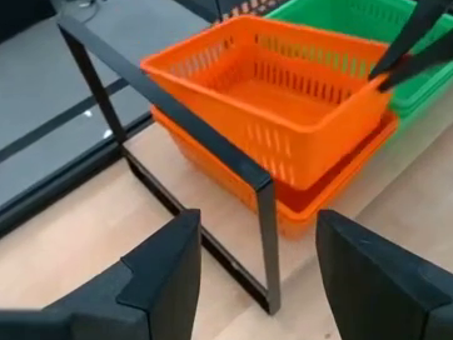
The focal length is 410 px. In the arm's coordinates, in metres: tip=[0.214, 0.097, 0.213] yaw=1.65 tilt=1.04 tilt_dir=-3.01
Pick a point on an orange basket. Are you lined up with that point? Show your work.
Orange basket: pixel (265, 75)
Going straight down, the gripper lands: below the image
Offset right in the image ≈ 0.017 m
Offset up in the image ≈ 0.248 m
Image right, in the arm's axes = (cos(yaw), sin(yaw)) = (cos(1.65), sin(1.65)) = (-0.079, 0.997)
Image up, in the arm's axes = (-sin(yaw), cos(yaw)) = (-0.997, -0.079)
Move = offset right * image right + offset up * image up = 0.017 * (-0.079, 0.997) + 0.248 * (-0.997, -0.079) = (-0.249, -0.003) m
Target = tip + move = (0.214, 0.097) + (-0.249, -0.003) = (-0.035, 0.094) m
Distance to move = sqrt((-0.249)^2 + (-0.003)^2) = 0.249 m
Lined up (within 0.02 m)? 0.249 >= 0.02, so no
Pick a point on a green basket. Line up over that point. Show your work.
Green basket: pixel (347, 6)
Going straight down, the gripper lands: below the image
Offset right in the image ≈ 0.103 m
Offset up in the image ≈ 0.320 m
Image right, in the arm's axes = (cos(yaw), sin(yaw)) = (cos(1.65), sin(1.65)) = (-0.079, 0.997)
Image up, in the arm's axes = (-sin(yaw), cos(yaw)) = (-0.997, -0.079)
Move = offset right * image right + offset up * image up = 0.103 * (-0.079, 0.997) + 0.320 * (-0.997, -0.079) = (-0.327, 0.077) m
Target = tip + move = (0.214, 0.097) + (-0.327, 0.077) = (-0.113, 0.174) m
Distance to move = sqrt((-0.327)^2 + 0.077^2) = 0.336 m
Lined up before moving (within 0.02 m)? 0.336 >= 0.02, so no
